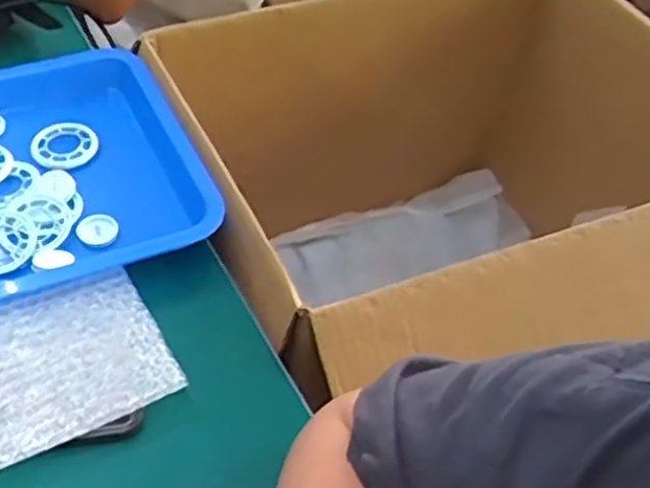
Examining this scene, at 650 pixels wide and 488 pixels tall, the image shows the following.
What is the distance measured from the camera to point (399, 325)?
53.1 cm

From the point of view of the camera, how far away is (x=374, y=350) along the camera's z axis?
0.524 meters

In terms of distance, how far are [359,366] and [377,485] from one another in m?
0.172

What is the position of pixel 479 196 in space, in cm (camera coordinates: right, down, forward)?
(21.6, -6.6, 107.4)

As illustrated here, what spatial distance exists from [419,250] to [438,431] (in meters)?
0.718

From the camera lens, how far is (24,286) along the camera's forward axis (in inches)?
20.35

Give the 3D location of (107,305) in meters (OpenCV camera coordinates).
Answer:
(-0.154, 0.043, 0.512)

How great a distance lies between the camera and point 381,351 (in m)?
0.527

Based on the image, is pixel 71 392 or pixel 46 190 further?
pixel 46 190

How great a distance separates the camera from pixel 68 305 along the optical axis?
0.505 metres

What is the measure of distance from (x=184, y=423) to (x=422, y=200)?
0.684 metres

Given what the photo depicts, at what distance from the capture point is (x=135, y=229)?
0.573m

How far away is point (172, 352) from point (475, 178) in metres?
0.689

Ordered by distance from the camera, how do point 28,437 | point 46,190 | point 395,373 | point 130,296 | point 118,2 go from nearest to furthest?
1. point 395,373
2. point 28,437
3. point 130,296
4. point 46,190
5. point 118,2

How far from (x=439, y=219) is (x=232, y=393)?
64.7cm

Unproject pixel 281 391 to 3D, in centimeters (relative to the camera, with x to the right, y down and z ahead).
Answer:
(-3.0, 10.1, 49.9)

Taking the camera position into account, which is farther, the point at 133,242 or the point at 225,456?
the point at 133,242

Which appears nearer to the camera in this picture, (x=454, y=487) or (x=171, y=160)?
(x=454, y=487)

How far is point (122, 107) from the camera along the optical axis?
675 mm

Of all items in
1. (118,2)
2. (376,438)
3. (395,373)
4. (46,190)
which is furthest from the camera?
(118,2)

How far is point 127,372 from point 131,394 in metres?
0.017

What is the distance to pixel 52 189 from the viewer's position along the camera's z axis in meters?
0.582

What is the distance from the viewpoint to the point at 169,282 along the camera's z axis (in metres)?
0.537
